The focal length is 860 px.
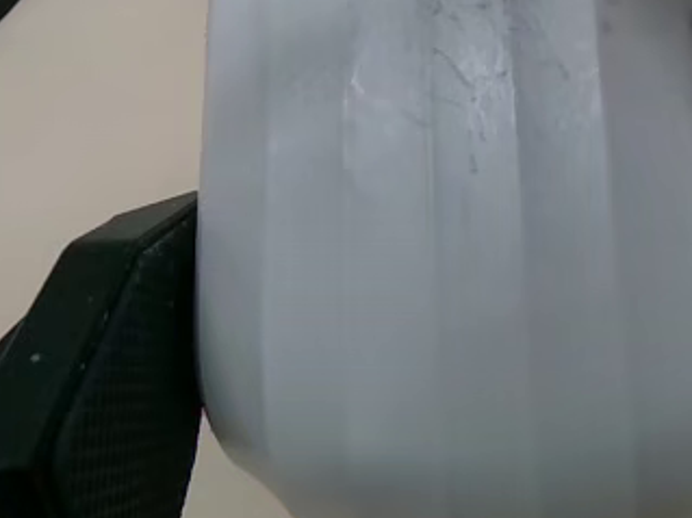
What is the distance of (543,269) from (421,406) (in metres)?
0.015

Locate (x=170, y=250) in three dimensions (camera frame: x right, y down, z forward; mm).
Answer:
(-17, -1, 85)

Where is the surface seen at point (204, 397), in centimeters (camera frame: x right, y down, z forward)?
(-1.3, 1.3, 8.6)

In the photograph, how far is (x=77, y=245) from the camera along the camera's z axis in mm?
81

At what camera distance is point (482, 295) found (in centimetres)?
7.1

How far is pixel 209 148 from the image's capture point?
0.279ft

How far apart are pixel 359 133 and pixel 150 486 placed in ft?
0.118

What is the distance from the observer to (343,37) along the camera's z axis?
7.8cm

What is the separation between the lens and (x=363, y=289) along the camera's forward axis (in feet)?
0.242

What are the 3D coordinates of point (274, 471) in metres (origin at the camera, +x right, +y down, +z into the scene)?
(-0.006, 0.018, 0.077)

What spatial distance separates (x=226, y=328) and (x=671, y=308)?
0.039 meters

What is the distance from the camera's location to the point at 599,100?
71 mm

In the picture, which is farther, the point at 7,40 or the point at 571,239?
the point at 7,40

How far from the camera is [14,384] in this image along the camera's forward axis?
0.217 ft

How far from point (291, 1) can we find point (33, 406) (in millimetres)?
42

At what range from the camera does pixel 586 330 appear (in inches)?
2.71

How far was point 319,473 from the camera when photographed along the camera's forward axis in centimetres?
7.5

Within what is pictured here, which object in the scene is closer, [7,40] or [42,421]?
[42,421]
